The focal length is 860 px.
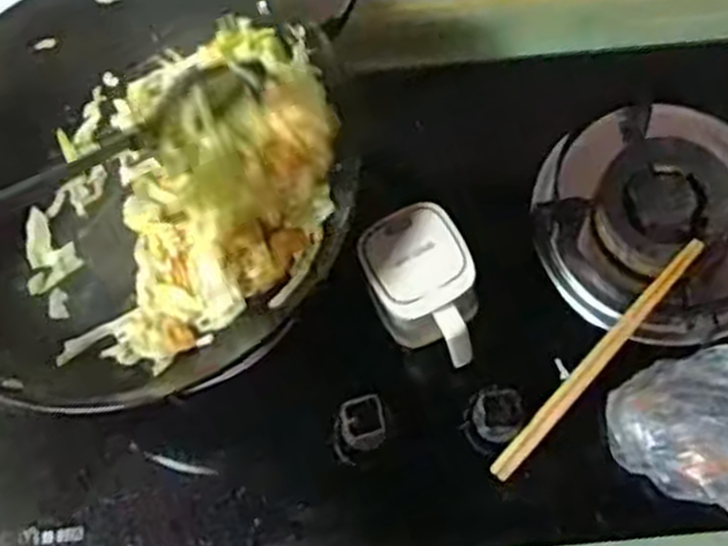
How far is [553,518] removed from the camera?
2.297 ft

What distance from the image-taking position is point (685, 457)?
651 mm

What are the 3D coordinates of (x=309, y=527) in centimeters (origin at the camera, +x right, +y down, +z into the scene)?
(-4.0, 19.8, 71.9)

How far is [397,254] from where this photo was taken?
0.646 m

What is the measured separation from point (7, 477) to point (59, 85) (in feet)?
1.036

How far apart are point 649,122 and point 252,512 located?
1.517 ft

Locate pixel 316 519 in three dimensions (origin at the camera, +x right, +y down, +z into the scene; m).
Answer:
(-0.035, 0.192, 0.719)

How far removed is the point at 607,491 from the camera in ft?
2.245

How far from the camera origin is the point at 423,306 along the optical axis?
64.8 centimetres

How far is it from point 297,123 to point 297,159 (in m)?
0.028

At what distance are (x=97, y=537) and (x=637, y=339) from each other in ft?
1.491

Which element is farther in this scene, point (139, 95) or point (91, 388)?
point (139, 95)

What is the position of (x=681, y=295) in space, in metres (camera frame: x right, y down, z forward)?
(0.260, 0.019, 0.690)

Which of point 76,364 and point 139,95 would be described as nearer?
point 76,364

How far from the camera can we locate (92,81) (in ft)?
2.453

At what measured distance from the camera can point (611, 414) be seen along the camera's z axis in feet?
2.207

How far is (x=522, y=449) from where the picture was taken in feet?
2.267

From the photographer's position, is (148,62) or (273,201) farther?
(148,62)

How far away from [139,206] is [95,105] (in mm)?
106

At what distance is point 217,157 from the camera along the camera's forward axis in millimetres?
615

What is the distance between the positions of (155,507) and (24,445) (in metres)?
0.115
